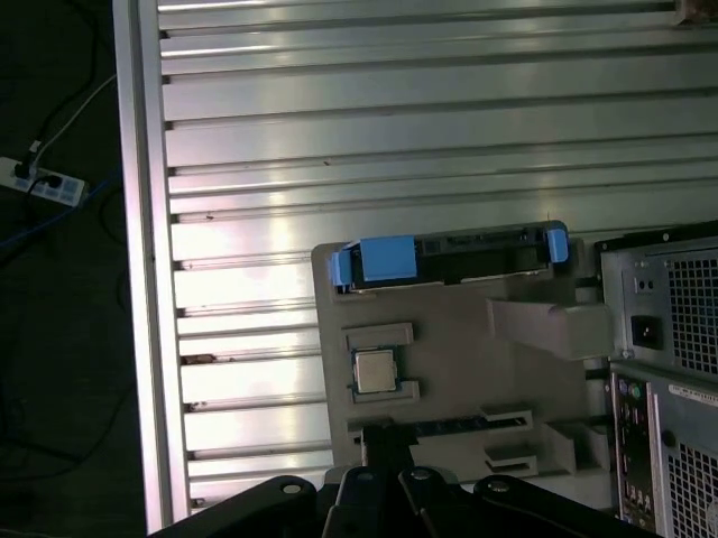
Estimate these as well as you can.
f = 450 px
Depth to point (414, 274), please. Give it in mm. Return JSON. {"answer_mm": 216}
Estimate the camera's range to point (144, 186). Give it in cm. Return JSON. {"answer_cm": 37.6}
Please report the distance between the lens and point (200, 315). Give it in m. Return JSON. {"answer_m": 0.374}
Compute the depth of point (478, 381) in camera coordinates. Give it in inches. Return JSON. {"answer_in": 14.5}
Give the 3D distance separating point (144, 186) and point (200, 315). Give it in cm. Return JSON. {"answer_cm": 12.0}
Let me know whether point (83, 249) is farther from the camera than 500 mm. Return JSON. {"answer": true}
